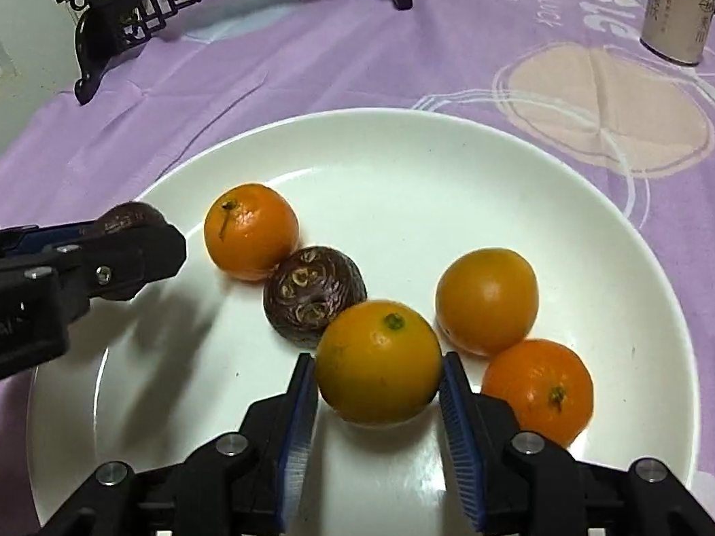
Prompt: If I push the small orange near (249, 231) from its left side, will it move away from the centre or toward the centre of the photo?
Response: toward the centre

Prompt: Is it false that the small orange near (249, 231) sits right of the photo's centre?
Response: yes

